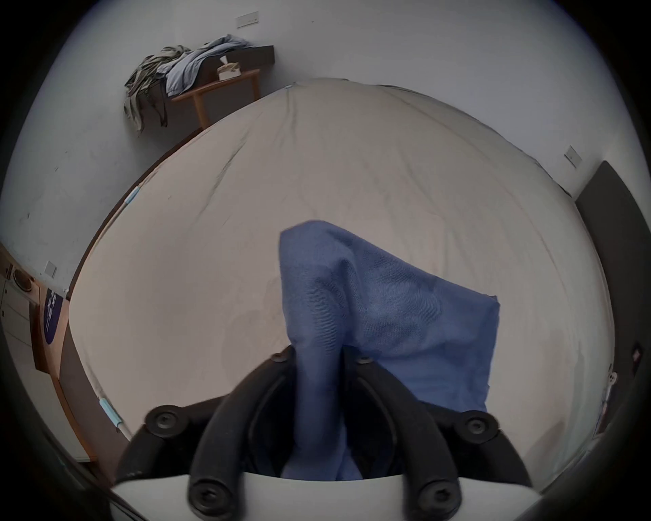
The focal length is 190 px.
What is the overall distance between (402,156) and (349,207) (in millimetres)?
201

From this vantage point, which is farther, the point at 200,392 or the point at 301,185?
the point at 301,185

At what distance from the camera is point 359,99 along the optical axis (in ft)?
1.775

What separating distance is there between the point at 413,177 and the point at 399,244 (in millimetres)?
161

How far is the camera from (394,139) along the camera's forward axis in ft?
1.235

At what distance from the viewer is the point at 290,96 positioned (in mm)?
542

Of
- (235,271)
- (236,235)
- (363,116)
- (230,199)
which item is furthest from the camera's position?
(363,116)

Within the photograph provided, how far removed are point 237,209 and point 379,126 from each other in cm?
41.7

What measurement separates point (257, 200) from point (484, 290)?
0.351 meters

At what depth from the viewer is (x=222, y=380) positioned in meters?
0.150

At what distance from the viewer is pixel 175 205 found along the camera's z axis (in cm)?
26.4

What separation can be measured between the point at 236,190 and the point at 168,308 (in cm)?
20.1

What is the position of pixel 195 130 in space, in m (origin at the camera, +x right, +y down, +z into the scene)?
(-1.124, -1.135, 1.162)

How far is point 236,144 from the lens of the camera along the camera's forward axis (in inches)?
13.84

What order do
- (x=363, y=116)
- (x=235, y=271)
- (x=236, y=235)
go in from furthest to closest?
(x=363, y=116) → (x=236, y=235) → (x=235, y=271)

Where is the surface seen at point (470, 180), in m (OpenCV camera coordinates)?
(0.318, -0.179, 0.325)

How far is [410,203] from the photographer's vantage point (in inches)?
10.77

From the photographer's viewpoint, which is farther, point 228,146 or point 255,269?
point 228,146

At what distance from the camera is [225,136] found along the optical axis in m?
0.377

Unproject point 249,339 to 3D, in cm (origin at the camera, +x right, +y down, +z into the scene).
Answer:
(-7.6, 7.7, 17.2)

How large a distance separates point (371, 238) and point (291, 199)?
0.410 feet

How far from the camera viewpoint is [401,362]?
0.494 ft
